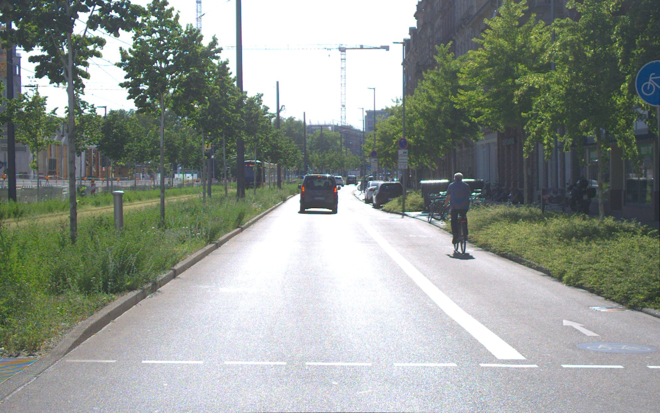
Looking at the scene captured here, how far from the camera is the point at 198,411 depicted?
25.8 feet

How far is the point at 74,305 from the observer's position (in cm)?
1280

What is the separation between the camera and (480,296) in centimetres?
1624

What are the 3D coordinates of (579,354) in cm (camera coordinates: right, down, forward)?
(230, 138, 1077)

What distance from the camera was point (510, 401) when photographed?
326 inches

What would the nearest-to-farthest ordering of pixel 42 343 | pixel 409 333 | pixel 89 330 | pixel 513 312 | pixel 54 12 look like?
1. pixel 42 343
2. pixel 89 330
3. pixel 409 333
4. pixel 513 312
5. pixel 54 12

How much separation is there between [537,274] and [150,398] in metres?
13.1

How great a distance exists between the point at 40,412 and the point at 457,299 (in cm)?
877

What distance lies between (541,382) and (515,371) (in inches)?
23.1

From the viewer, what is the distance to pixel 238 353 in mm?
10318

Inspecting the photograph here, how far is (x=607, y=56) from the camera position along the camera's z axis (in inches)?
1030

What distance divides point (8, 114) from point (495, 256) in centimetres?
2768

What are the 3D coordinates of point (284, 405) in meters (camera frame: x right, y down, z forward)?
(-0.29, 1.37, 8.00)

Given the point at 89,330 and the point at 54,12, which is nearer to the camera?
the point at 89,330

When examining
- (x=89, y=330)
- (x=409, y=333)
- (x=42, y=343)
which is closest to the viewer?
(x=42, y=343)

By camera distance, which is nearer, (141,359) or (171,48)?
(141,359)

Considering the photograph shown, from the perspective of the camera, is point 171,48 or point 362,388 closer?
point 362,388

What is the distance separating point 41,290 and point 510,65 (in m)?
25.0

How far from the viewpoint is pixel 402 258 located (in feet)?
77.5

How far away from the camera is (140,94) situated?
88.1 ft

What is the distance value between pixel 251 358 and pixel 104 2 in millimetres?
7690

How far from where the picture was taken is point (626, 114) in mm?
25831

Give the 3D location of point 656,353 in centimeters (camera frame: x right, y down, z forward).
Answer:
(305, 139, 1092)
